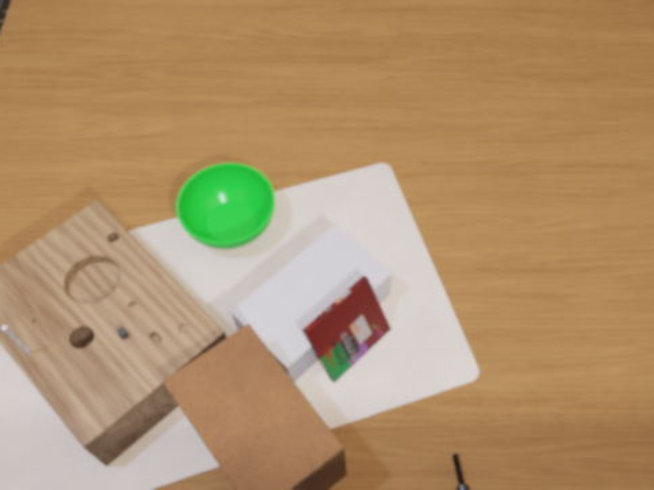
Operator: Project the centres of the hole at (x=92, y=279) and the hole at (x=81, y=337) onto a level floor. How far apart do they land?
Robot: ~56 mm
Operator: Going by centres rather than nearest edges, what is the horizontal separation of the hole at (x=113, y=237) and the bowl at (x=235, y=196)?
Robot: ~108 mm
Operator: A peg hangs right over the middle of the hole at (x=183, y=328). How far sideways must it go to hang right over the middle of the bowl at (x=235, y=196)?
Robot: ~147 mm
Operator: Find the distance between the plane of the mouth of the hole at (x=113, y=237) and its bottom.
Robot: ~12 mm
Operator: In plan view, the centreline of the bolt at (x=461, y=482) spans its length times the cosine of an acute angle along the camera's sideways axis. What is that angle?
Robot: ~82 degrees
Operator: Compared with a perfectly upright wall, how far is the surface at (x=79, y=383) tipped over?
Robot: ~90 degrees
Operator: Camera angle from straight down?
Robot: ~31 degrees
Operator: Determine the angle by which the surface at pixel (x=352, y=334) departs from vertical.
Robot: ~27 degrees
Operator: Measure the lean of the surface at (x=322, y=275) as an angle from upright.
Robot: ~90 degrees
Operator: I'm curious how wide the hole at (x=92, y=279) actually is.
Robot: ~49 mm
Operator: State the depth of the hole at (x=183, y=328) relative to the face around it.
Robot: ~3 mm
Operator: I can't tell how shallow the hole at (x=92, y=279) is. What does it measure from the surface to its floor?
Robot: ~13 mm
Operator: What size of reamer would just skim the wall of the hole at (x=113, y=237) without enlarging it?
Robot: ~11 mm
